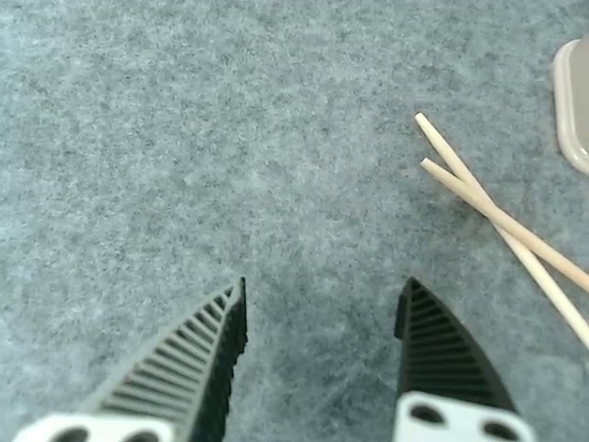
Seen from the camera, the point at (139, 67) lies at a depth of 16.9 centimeters.
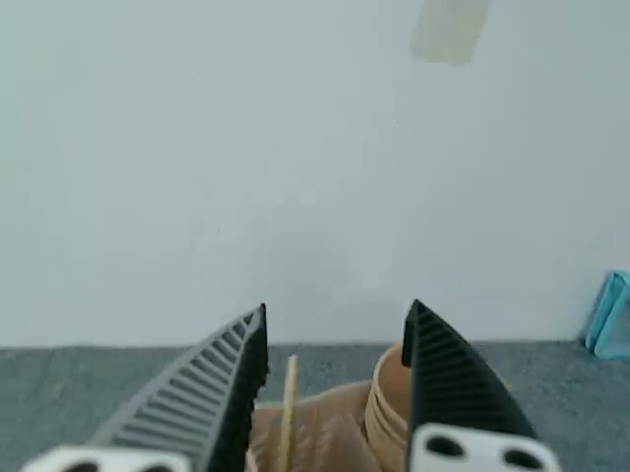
Seen from the camera, the point at (221, 217) lies at a depth of 46.0 centimeters.
